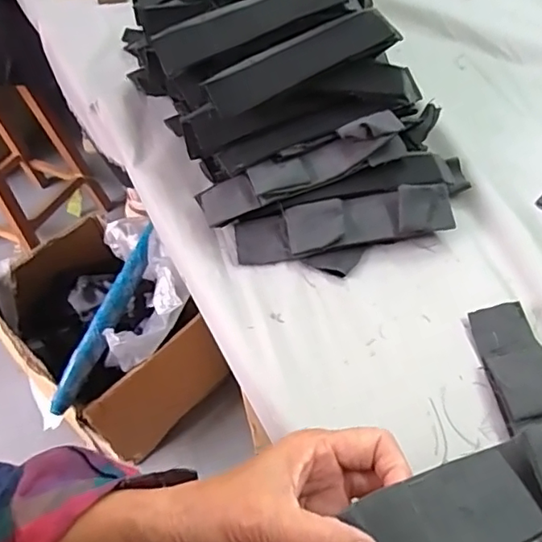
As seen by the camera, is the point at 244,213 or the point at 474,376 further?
the point at 244,213

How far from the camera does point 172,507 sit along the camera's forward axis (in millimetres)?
279

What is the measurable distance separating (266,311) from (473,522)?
0.254 m

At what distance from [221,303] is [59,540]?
0.245m

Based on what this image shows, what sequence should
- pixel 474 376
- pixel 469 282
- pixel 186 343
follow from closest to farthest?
pixel 474 376 → pixel 469 282 → pixel 186 343

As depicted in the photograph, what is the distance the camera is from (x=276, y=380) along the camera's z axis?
45.1 cm

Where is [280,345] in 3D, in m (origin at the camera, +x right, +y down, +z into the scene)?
(0.009, 0.062, 0.462)

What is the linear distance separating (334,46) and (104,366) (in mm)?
804

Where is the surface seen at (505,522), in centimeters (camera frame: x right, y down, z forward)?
(11.4, 12.2, 26.1)

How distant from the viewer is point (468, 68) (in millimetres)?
667

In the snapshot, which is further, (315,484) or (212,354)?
(212,354)

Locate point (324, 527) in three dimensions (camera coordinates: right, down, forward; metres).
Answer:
(0.024, 0.112, 0.242)

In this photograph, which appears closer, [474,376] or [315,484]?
[315,484]

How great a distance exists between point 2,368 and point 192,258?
3.539 ft

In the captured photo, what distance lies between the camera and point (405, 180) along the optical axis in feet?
1.649

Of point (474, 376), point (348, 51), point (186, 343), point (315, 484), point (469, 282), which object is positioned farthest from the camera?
point (186, 343)

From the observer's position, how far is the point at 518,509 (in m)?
0.268

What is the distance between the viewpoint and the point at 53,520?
11.52 inches

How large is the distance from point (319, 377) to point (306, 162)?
7.88 inches

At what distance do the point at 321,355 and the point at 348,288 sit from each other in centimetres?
6.8

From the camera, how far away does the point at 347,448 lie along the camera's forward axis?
28.4 centimetres

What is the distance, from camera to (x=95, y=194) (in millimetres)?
1587

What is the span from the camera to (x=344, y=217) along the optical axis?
49.8 cm
